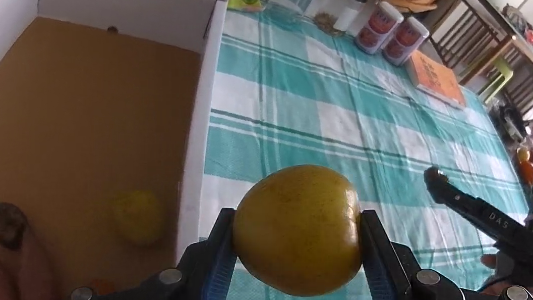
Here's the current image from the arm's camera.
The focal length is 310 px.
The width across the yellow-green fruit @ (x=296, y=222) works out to 1.7 in.
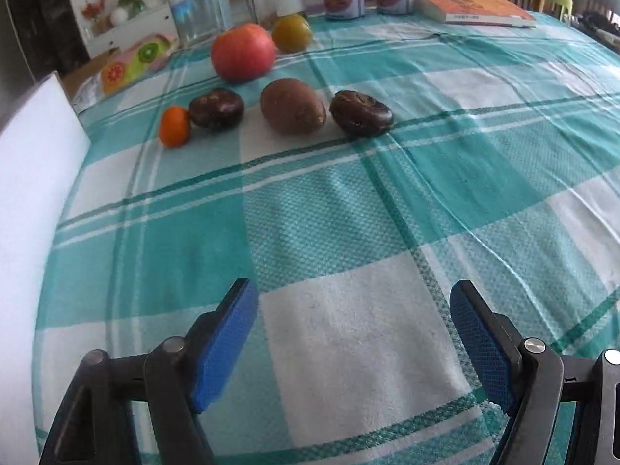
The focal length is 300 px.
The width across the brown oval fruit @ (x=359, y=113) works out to 1.7 in.
